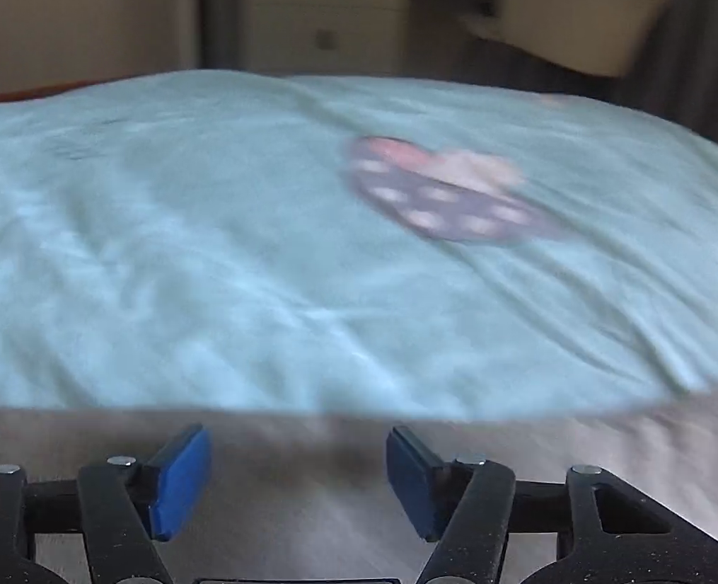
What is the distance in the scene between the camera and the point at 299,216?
0.280 metres

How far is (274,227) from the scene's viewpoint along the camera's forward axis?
270 millimetres

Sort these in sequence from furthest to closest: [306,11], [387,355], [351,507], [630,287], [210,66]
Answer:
1. [210,66]
2. [306,11]
3. [630,287]
4. [387,355]
5. [351,507]

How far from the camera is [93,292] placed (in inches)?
8.58

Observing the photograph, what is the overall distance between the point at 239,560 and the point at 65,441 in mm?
67

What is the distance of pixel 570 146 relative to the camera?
1.261 ft

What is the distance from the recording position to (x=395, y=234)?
0.277 meters

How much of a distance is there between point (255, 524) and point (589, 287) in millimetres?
199

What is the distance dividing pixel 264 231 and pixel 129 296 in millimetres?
78

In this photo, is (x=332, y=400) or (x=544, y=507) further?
(x=332, y=400)

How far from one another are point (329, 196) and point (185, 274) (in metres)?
0.098

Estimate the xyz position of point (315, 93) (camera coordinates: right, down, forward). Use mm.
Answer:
(-31, -152, 390)

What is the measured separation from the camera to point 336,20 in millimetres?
1153

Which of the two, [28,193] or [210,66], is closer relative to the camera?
[28,193]

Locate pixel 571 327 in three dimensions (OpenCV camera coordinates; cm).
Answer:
(9.9, 1.6, 23.4)

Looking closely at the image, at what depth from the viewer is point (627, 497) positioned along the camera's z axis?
0.277 ft

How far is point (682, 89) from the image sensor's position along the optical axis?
3.924ft

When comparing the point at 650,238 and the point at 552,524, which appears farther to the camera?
the point at 650,238

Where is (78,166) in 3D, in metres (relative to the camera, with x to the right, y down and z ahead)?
(-0.172, -0.080, 0.292)

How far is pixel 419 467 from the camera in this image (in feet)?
0.366

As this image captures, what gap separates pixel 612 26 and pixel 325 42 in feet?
2.293

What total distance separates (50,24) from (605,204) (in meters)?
1.655

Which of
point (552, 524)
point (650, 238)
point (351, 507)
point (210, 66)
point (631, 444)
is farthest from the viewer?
point (210, 66)
